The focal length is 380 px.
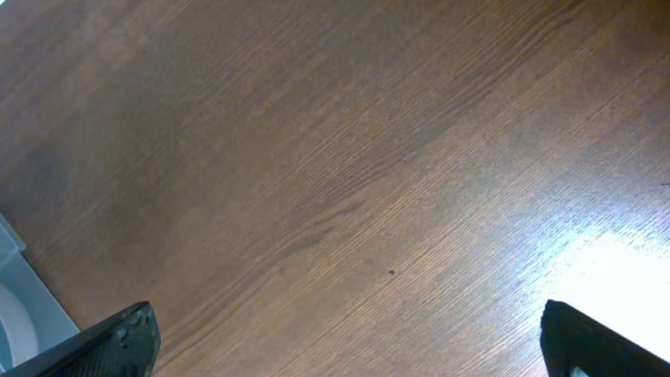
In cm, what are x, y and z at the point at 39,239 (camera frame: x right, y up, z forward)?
(-31.1, -5.4, 40.5)

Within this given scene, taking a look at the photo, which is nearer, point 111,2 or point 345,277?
point 345,277

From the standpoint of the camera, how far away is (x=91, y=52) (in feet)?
1.332

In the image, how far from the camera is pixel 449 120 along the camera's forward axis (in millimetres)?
364

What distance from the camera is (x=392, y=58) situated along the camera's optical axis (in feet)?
1.220

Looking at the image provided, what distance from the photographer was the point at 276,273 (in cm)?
37.7

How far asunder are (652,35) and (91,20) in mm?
563

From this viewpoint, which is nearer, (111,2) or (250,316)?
(250,316)

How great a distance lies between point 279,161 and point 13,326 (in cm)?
28.7

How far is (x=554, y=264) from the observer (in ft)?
1.147

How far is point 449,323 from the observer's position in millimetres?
358

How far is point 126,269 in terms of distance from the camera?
39.3cm

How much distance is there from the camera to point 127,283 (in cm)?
39.3

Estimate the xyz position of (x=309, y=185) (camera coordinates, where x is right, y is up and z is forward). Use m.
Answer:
(-0.025, 0.003, 0.376)

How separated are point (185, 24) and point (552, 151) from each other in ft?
1.271

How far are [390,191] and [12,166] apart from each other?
40.2cm

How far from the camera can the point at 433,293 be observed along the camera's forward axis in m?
0.360

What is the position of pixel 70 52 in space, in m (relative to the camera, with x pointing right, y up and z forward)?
(-0.284, 0.146, 0.409)

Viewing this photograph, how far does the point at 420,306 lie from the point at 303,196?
0.154 m
